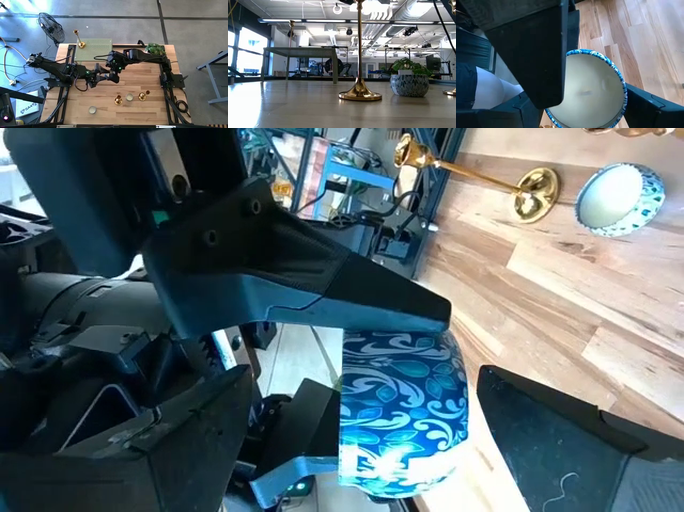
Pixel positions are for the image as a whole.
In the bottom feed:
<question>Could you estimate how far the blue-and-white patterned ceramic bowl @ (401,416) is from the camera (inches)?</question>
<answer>3.6</answer>
